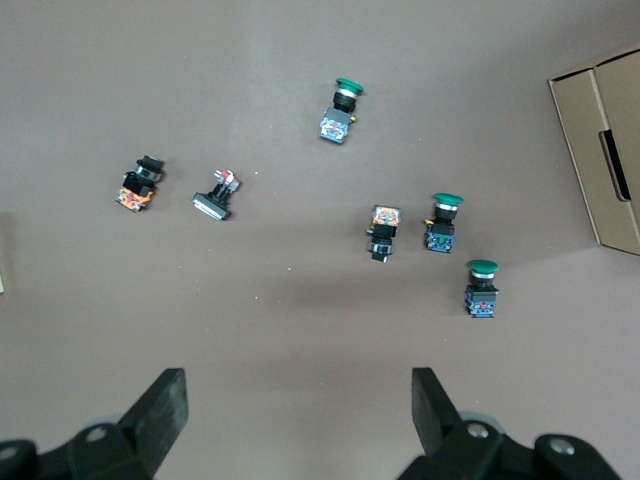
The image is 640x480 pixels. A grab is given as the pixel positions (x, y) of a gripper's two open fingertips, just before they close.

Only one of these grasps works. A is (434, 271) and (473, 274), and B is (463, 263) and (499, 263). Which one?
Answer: B

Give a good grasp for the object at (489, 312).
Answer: [[459, 286], [499, 286]]

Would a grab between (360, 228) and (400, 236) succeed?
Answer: Yes

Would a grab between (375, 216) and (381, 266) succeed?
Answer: No

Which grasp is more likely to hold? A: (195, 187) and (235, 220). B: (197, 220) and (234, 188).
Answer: A

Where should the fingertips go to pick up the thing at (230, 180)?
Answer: [[198, 187], [237, 212]]

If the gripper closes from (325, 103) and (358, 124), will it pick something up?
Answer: Yes

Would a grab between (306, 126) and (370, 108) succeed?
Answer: Yes

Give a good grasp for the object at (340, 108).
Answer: [[321, 105], [362, 120]]

